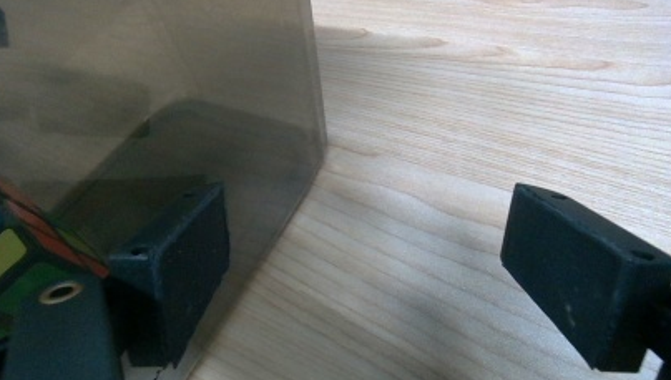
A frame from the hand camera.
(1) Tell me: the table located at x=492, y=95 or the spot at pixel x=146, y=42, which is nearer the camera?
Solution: In this photo, of the table located at x=492, y=95 and the spot at pixel x=146, y=42, the one closer to the camera is the spot at pixel x=146, y=42.
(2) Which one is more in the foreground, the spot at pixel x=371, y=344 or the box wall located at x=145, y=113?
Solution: Between the spot at pixel x=371, y=344 and the box wall located at x=145, y=113, the one closer to the camera is the box wall located at x=145, y=113.
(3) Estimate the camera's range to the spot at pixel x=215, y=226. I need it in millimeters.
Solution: In this image, the depth of the spot at pixel x=215, y=226 is roughly 86 millimeters.
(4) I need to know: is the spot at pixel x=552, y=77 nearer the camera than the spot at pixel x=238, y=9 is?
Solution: no
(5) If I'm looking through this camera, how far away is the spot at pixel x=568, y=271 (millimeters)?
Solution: The camera is separated from the spot at pixel x=568, y=271 by 74 millimeters.
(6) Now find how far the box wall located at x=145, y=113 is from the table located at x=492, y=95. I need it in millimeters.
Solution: The distance separating the table located at x=492, y=95 and the box wall located at x=145, y=113 is roughly 164 millimeters.
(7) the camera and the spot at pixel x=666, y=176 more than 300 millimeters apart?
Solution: no
